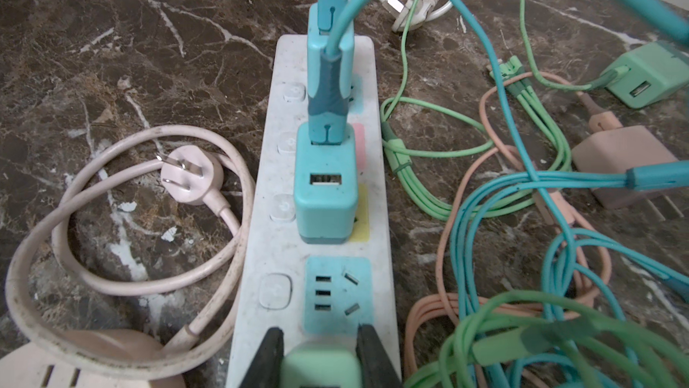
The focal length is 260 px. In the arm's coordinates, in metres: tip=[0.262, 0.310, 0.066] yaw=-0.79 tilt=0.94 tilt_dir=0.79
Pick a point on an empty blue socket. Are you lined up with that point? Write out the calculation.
Empty blue socket: pixel (338, 295)
Going straight down, the gripper lands at: (318, 340)
Gap right in the image ≈ 0.010 m
Gap up in the image ≈ 0.017 m
Image right, in the arm's axes = (cos(yaw), sin(yaw)) = (cos(-0.79), sin(-0.79)) = (0.704, -0.710)
Image up, in the arm's axes = (-sin(yaw), cos(yaw)) = (0.710, 0.704)
Move = gap right * image right + gap up * image up = 0.010 * (0.704, -0.710) + 0.017 * (0.710, 0.704) = (0.019, 0.005) m
Goal = tip + move = (0.262, 0.310) + (0.019, 0.005) = (0.281, 0.315) m
Distance to move = sqrt(0.019^2 + 0.005^2) = 0.01965 m
Lined up (within 0.02 m)? 0.01965 < 0.02, so yes
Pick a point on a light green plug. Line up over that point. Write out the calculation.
Light green plug: pixel (322, 380)
Going straight down, the gripper lands at: (318, 340)
Gap right in the image ≈ 0.001 m
Gap up in the image ≈ -0.010 m
Image right, in the arm's axes = (cos(yaw), sin(yaw)) = (cos(-0.79), sin(-0.79)) = (0.704, -0.710)
Image up, in the arm's axes = (-sin(yaw), cos(yaw)) = (0.710, 0.704)
Move = gap right * image right + gap up * image up = 0.001 * (0.704, -0.710) + (-0.010) * (0.710, 0.704) = (-0.006, -0.008) m
Goal = tip + move = (0.262, 0.310) + (-0.006, -0.008) = (0.256, 0.302) m
Distance to move = sqrt((-0.006)^2 + (-0.008)^2) = 0.010 m
Lined up before the move (within 0.02 m)? 0.010 < 0.02, so yes
